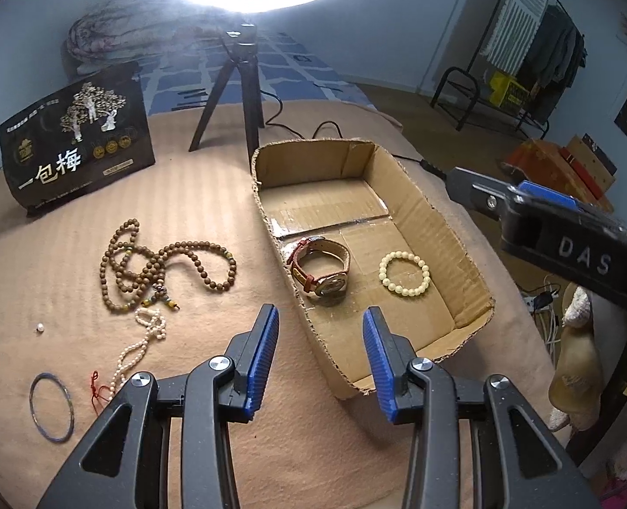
Which one is deeper in the image, the spot at [498, 53] or the spot at [223, 150]?
1: the spot at [498, 53]
2: the spot at [223, 150]

1

Which one is deeper in the image, the spot at [313, 20] or the spot at [529, 283]?
1: the spot at [313, 20]
2: the spot at [529, 283]

1

Which one is deeper in the image, the spot at [475, 303] or the spot at [293, 123]?
1: the spot at [475, 303]
2: the spot at [293, 123]

2

Tell me the distance from the viewpoint to the spot at [198, 375].
1: 11.8 cm
2: 7.2 cm
3: 4.4 cm
4: 2.7 cm

2

